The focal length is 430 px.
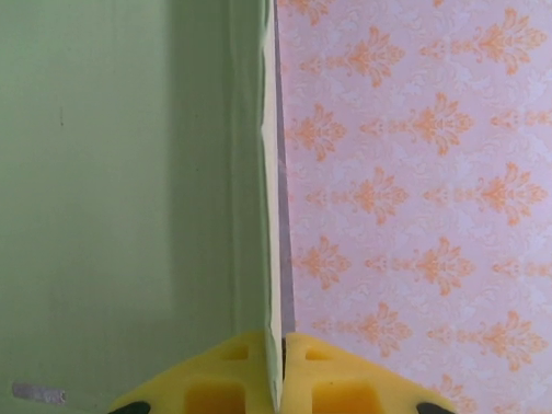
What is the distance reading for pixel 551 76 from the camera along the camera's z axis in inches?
14.85

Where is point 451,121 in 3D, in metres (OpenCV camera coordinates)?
(0.171, -0.084, 0.411)

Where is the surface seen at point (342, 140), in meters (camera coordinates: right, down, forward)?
(0.070, -0.070, 0.450)

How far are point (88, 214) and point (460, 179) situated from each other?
1.213ft

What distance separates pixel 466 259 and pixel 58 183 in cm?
38.9

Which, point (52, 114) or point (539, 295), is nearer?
point (52, 114)

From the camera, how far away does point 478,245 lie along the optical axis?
41.6 cm

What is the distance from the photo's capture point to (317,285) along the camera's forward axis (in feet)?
1.57

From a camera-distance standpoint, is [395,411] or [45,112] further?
[45,112]

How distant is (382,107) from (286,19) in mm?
143

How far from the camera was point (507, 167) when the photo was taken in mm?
399

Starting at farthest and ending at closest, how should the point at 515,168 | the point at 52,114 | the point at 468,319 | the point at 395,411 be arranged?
the point at 468,319 → the point at 515,168 → the point at 52,114 → the point at 395,411

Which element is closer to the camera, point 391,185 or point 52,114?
point 52,114

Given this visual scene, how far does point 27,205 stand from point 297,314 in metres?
0.39

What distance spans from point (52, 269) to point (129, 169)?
4.1 centimetres

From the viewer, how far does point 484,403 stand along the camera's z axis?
0.43 metres

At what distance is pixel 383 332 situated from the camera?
0.46 metres

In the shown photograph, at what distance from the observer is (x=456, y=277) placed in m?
0.43

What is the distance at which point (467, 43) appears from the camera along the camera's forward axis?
0.40 metres

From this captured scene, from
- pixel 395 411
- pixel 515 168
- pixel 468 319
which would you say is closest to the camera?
pixel 395 411

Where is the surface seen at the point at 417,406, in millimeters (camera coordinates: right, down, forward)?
(21, 29, 62)

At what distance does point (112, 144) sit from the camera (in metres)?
0.13
